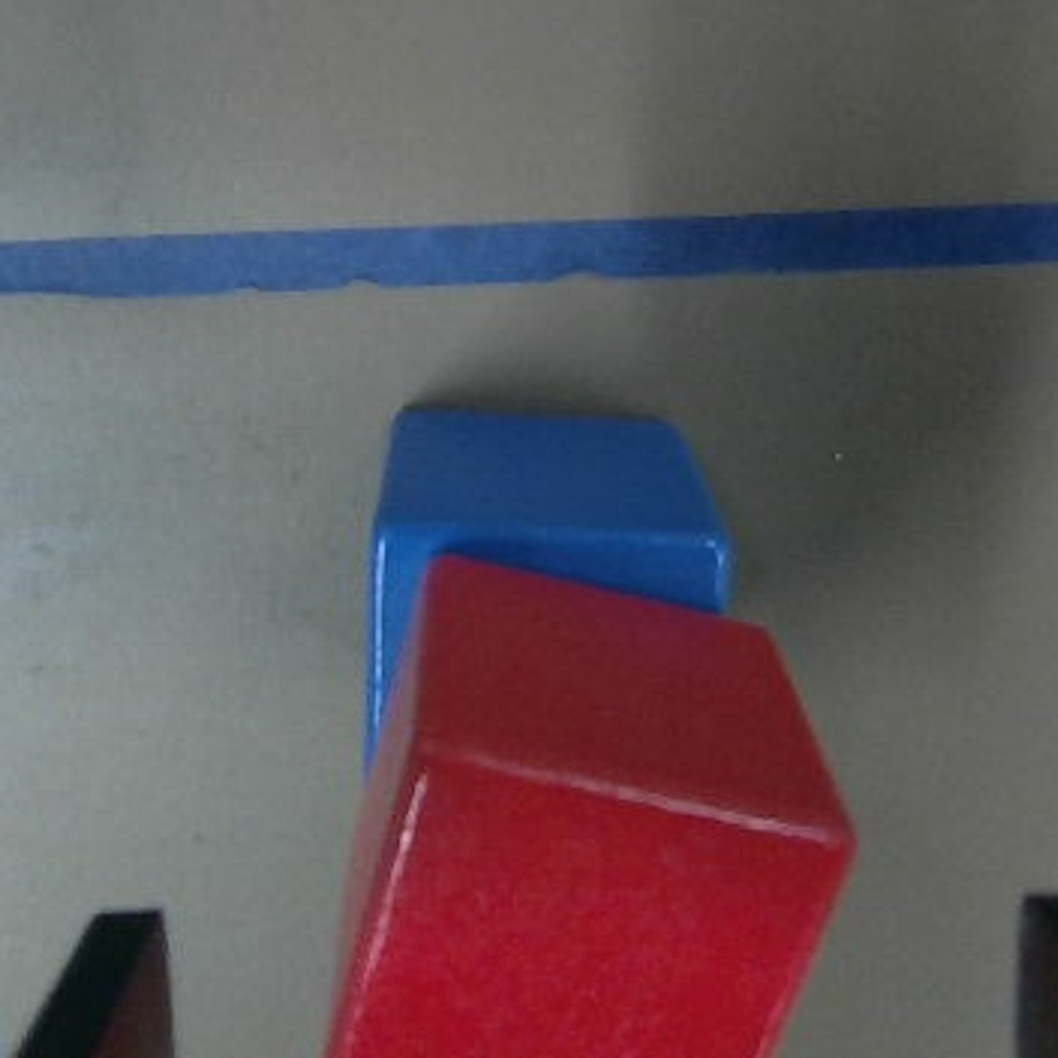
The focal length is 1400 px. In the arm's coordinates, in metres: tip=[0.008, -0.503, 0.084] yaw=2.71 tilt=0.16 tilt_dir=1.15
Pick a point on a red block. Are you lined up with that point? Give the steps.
Red block: pixel (605, 843)
Going straight down, the gripper lands at: (583, 933)
Gap right in the image ≈ 0.002 m
Gap up in the image ≈ 0.016 m
Image right, in the arm's axes = (cos(yaw), sin(yaw)) = (cos(2.71), sin(2.71)) = (-0.908, 0.418)
Image up, in the arm's axes = (-sin(yaw), cos(yaw)) = (-0.418, -0.908)
Move = gap right × image right + gap up × image up = 0.002 × (-0.908, 0.418) + 0.016 × (-0.418, -0.908) = (-0.009, -0.014) m
Goal = tip + move = (0.008, -0.503) + (-0.009, -0.014) = (-0.001, -0.517) m
Length of the move = √((-0.009)² + (-0.014)²) = 0.017 m
Lined up (within 0.02 m)? 0.017 < 0.02, so yes
